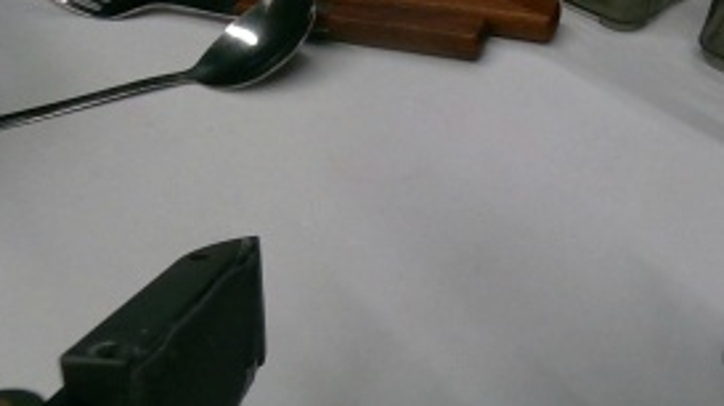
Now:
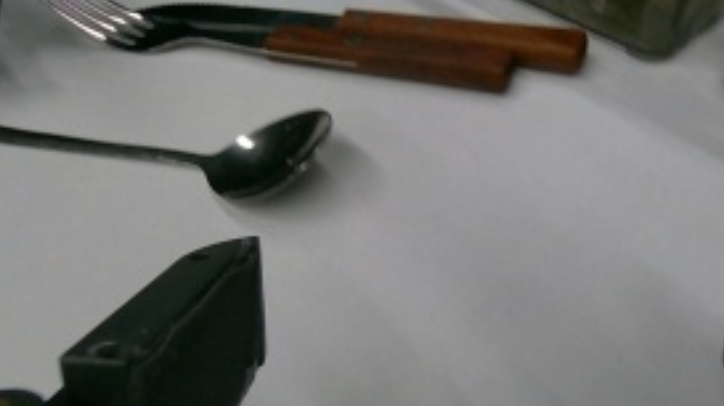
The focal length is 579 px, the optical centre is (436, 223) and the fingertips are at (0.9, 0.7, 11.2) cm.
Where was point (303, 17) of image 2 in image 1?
out of view
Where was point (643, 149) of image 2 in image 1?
[614, 115]
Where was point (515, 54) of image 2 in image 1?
[488, 21]
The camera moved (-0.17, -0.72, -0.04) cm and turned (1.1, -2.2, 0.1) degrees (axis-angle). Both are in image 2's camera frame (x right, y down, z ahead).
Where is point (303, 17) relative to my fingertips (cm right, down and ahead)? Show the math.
In image 1: out of view, so can't triangulate
Depth ≈ 23.8 cm
Right of the camera = (x − centre x) × depth ÷ focal length = (303 − 436) × 23.8 ÷ 579 = -5.5 cm
Down from the camera = (y − centre y) × depth ÷ focal length = (17 − 223) × 23.8 ÷ 579 = -8.5 cm
From the fingertips = (right, down, depth) − fingertips = (-5.5, -8.5, 23.8) − (0.9, 0.7, 11.2) = (-6.4, -9.2, 12.6) cm
Between the fingers? no
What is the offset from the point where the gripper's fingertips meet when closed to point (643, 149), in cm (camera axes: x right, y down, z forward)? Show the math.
In image 1: (614, 115)
Lens distortion: small
Corrected for the turn = (614, 115) rotated by (-1.1, 2.2, -0.1) degrees = (638, 125)
Parallax in y = 125 − 149 = -24 px
Pixels from centre = 125 − 223 = -98 px
Depth = (focal length × move down − pixels from centre × move ahead) ÷ parallax = (579 × (-0.72) − (-98) × (-0.04)) ÷ (-24) = (-416.88 − 3.92) ÷ (-24) = -420.8 ÷ (-24) = 17.5 cm
Right of the camera = (x − centre x) × depth ÷ focal length = (643 − 436) × 17.5 ÷ 579 = 6.3 cm
Down from the camera = (y − centre y) × depth ÷ focal length = (149 − 223) × 17.5 ÷ 579 = -2.2 cm
From the fingertips = (right, down, depth) − fingertips = (6.3, -2.2, 17.5) − (0.9, 0.7, 11.2) = (5.4, -2.9, 6.3) cm
Between the fingers? no
